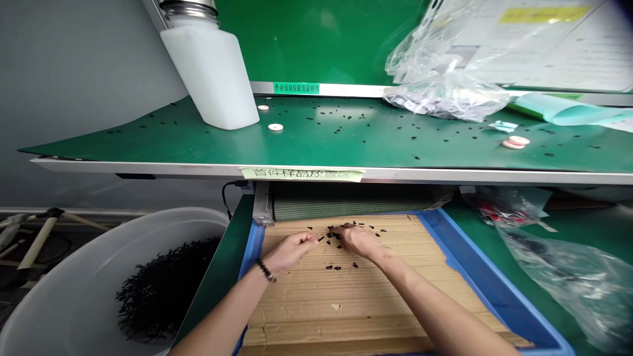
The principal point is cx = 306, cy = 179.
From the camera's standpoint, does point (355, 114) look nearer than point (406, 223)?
Yes

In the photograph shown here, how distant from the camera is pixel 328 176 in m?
0.147

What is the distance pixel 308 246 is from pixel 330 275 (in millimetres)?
142

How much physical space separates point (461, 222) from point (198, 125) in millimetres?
842

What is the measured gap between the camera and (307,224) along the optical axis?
0.493m

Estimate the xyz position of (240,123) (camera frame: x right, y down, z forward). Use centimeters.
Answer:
(-8.0, -9.0, 19.1)

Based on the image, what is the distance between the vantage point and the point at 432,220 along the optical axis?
19.85 inches

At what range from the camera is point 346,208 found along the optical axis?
15.56 inches

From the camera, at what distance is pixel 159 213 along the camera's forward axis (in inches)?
28.57

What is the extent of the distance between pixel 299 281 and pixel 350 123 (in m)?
0.454

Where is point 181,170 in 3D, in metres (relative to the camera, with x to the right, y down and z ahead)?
(-0.111, -0.010, 0.138)

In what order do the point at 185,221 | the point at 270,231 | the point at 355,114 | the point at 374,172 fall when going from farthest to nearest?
the point at 185,221 → the point at 270,231 → the point at 355,114 → the point at 374,172

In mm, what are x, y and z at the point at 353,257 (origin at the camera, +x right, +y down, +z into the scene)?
(124, 277, 418)

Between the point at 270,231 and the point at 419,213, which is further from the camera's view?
the point at 419,213

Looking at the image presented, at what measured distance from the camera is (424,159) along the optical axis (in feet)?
0.495

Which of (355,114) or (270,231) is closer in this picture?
(355,114)

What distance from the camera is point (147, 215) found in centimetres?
71.8

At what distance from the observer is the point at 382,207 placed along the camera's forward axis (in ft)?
1.352

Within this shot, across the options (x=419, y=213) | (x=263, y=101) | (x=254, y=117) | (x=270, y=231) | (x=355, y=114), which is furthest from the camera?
(x=419, y=213)

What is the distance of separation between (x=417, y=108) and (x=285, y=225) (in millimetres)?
489

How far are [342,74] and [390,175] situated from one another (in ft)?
2.786

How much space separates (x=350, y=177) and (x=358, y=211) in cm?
29.8

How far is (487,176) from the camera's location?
0.150 metres
